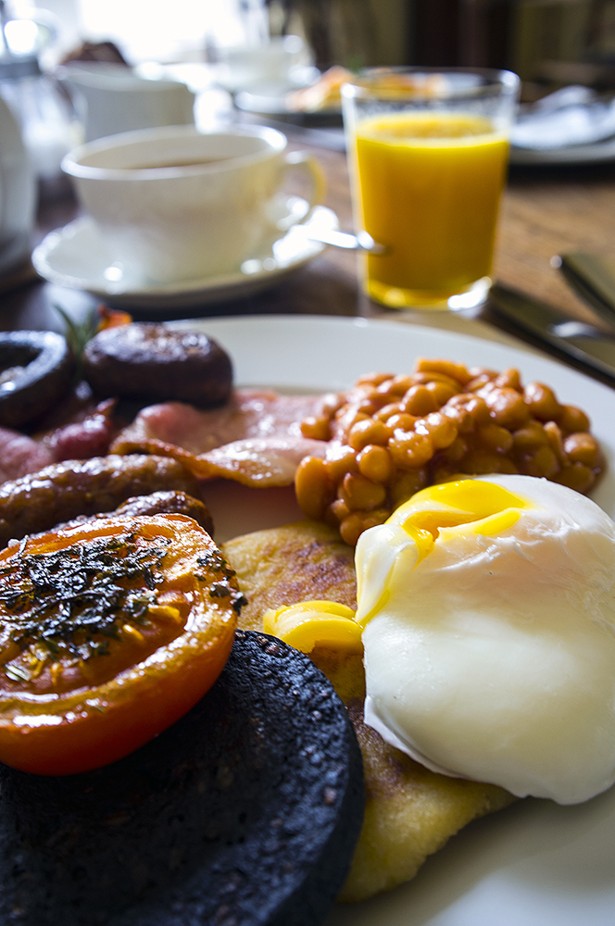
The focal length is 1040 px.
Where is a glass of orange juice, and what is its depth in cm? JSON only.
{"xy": [429, 179], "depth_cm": 44.4}
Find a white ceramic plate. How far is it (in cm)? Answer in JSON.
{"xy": [130, 291], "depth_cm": 44.2}
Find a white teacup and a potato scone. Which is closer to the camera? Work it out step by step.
White teacup: at (186, 196), depth ≈ 44.5 cm
Potato scone: at (389, 774), depth ≈ 26.3 cm
Comparison: 26.3 < 44.5
Closer: potato scone
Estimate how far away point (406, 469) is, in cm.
32.8
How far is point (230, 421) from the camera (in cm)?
38.3
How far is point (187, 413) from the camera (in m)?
0.379
